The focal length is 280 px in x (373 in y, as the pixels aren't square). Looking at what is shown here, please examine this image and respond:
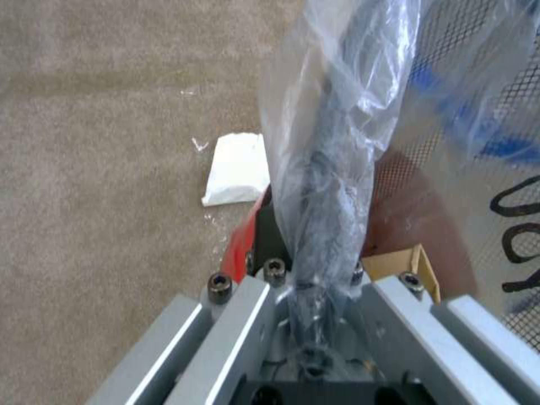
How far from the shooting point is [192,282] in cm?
49.7

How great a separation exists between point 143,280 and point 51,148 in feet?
0.863

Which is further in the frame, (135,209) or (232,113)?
(232,113)

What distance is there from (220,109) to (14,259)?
42.3 centimetres

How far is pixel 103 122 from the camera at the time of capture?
55.6 centimetres

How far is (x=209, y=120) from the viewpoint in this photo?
616mm

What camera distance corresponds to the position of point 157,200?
53.2cm

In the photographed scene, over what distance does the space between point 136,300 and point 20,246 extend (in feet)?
0.654

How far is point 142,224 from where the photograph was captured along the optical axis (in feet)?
1.678

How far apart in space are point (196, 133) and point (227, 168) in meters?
0.117

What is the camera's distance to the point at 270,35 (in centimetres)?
74.3

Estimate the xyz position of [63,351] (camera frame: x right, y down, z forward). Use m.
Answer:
(-0.316, 0.173, 0.424)

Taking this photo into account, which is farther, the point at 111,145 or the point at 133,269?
the point at 111,145

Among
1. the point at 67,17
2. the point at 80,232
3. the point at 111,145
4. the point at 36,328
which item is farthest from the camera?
the point at 67,17

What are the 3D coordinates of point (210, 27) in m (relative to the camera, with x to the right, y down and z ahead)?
(-0.146, -0.337, 0.705)

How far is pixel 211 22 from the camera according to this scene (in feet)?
2.331

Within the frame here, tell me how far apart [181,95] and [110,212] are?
24.5 centimetres

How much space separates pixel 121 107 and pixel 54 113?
0.389 ft

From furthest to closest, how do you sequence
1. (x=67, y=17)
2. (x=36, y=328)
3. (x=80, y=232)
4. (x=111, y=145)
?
(x=67, y=17) → (x=111, y=145) → (x=80, y=232) → (x=36, y=328)

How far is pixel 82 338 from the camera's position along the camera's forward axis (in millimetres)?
435

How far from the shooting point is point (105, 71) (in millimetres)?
595

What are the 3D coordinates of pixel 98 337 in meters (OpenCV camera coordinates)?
(-0.272, 0.162, 0.440)
